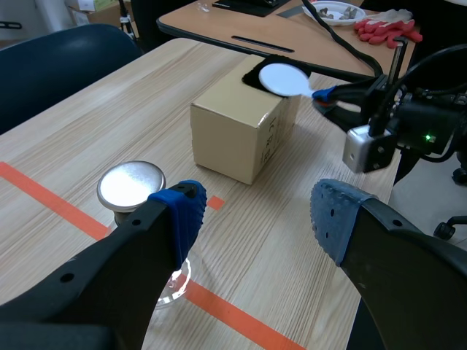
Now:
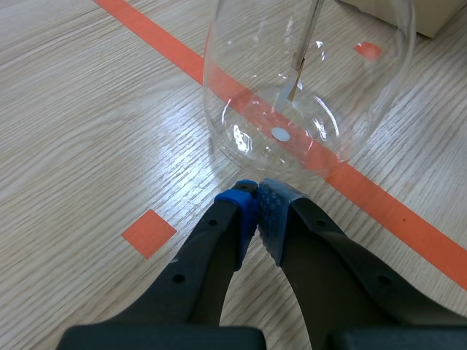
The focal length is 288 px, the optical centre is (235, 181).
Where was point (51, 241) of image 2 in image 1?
out of view
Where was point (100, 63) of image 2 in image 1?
[51, 250]
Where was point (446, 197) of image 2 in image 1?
[252, 292]
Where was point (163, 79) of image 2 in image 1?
hidden
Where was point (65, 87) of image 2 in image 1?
[31, 272]
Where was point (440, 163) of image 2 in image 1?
[250, 271]
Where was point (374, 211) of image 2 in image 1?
[213, 311]
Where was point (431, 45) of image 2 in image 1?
[251, 189]
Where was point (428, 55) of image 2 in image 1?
[249, 197]
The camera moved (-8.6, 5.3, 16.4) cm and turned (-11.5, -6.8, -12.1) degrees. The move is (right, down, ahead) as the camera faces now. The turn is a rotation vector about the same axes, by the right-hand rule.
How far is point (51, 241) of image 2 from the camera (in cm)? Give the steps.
Same point in image 1: out of view, so can't triangulate
Estimated depth ≈ 14.2 cm
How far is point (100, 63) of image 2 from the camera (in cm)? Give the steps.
Same point in image 1: (51, 250)
Lens distortion: small
With the camera's turn undone = (51, 250) rotated by (11.5, 6.8, 12.1) degrees = (94, 156)
Shift in y = 156 - 63 = 93 px
Pixels from centre = 156 - 181 = -25 px
Depth = (focal length * move down - pixels from centre * move ahead) / shift = (288 * 5.3 - (-25) * 16.4) / 93 = (1526.4 - (-410)) / 93 = 1936.4 / 93 = 20.8 cm
